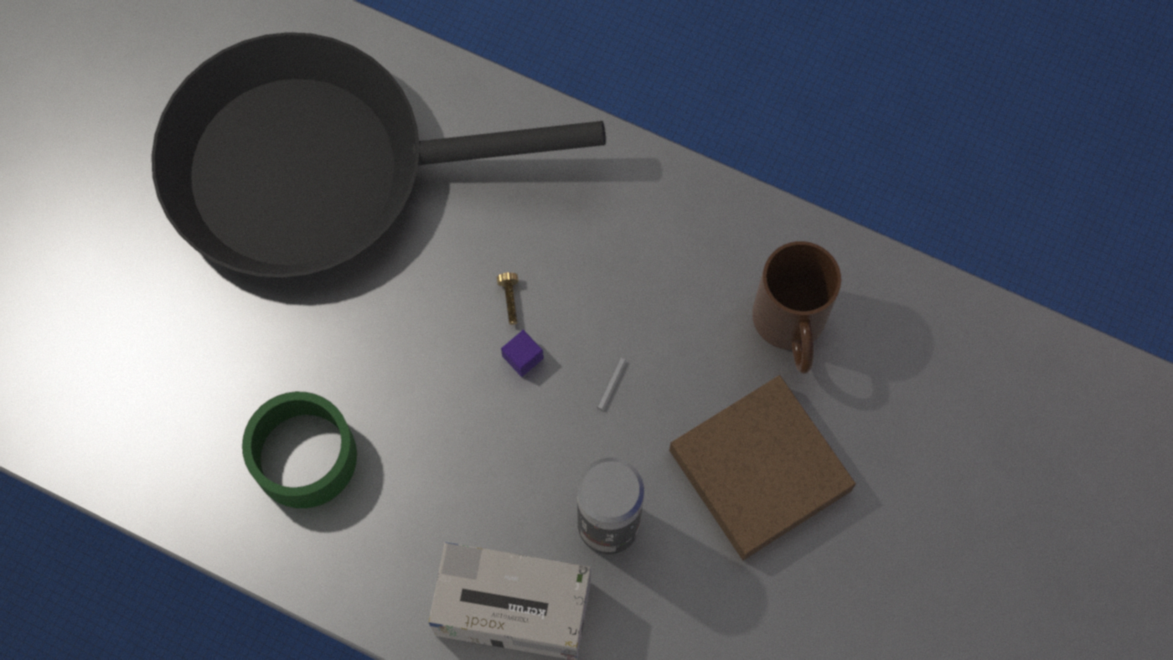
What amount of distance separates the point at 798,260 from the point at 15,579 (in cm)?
130.8

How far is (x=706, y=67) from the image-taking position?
255.1 cm

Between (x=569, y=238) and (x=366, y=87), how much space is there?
0.24m

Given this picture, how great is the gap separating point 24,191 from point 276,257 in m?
0.24

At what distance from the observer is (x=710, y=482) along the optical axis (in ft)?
4.80

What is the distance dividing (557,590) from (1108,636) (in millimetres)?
470

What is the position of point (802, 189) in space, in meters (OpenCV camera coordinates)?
(0.312, -0.203, 2.489)

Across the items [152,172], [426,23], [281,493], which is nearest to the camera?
[281,493]

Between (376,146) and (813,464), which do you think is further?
(376,146)

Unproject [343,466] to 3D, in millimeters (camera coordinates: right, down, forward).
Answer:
(-204, 115, 1451)

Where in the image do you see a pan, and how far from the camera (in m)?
(303, 153), 1.587 m

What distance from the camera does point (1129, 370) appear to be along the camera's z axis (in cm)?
152.7

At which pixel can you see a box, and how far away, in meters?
[762, 466], 1.468 meters

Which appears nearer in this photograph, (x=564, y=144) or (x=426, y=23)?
(x=564, y=144)

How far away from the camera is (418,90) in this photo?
1.61 metres

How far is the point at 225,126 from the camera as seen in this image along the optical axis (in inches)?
62.84

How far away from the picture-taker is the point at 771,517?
145.4 centimetres

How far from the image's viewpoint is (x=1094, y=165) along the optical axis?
250.2 cm

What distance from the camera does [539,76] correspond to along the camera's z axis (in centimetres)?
254.6
